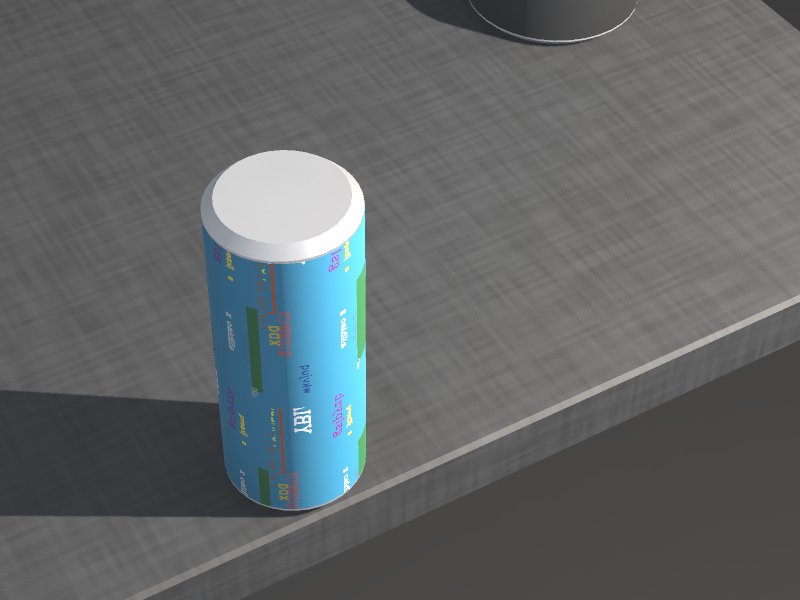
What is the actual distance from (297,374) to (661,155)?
0.267m

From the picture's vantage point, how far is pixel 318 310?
0.562 m

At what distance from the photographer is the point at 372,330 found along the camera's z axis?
2.304 ft

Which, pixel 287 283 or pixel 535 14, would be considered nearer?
pixel 287 283

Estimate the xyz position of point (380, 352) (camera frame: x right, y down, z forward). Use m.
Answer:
(-0.008, 0.021, 0.694)

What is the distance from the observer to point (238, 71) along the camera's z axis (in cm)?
82.0

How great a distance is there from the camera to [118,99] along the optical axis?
80.4cm

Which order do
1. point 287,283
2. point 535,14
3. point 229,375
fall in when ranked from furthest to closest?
point 535,14 → point 229,375 → point 287,283

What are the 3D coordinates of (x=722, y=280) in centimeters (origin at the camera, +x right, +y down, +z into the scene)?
(13.4, -0.8, 72.5)

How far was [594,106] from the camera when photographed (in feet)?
2.639

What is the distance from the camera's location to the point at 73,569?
0.618m

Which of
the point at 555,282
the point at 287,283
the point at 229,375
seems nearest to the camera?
the point at 287,283

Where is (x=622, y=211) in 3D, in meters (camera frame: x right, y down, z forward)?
(0.097, -0.038, 0.754)

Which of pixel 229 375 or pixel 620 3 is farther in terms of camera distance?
pixel 620 3

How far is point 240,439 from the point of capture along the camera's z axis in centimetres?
61.4

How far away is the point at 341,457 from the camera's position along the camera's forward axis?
0.622 m

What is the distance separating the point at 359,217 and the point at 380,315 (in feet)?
0.509

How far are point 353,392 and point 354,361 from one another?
1.5 cm

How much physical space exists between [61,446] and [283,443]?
0.102 m

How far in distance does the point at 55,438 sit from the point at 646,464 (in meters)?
1.244

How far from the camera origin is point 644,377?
0.693 m

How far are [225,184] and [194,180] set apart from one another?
0.678ft

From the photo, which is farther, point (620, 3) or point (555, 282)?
point (620, 3)
